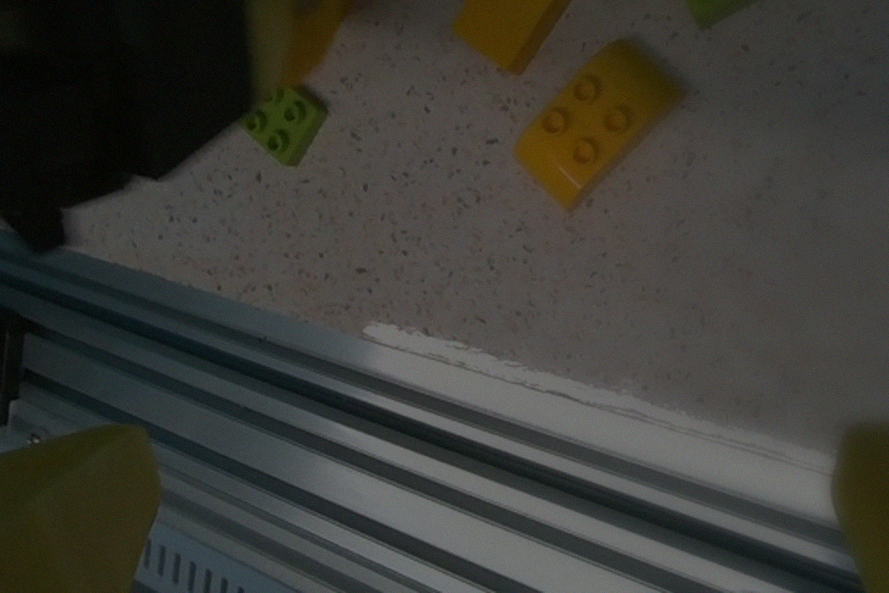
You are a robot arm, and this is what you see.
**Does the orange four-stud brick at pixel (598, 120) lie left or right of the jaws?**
right

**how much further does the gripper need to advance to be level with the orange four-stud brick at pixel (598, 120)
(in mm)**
168

